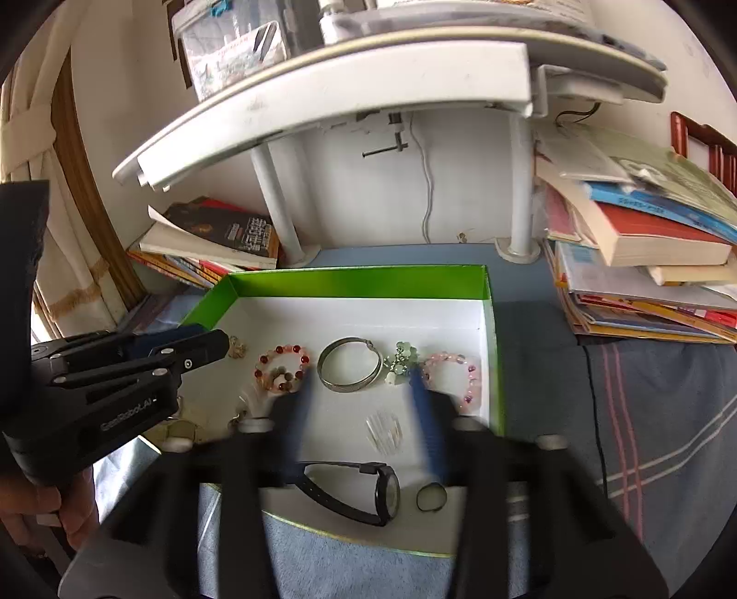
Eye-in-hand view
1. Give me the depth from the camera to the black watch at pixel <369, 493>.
161 mm
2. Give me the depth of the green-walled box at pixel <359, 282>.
259 mm
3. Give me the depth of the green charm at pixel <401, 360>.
236 mm
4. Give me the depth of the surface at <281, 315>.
300 mm
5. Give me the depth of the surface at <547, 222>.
211 mm
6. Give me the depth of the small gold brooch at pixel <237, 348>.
289 mm
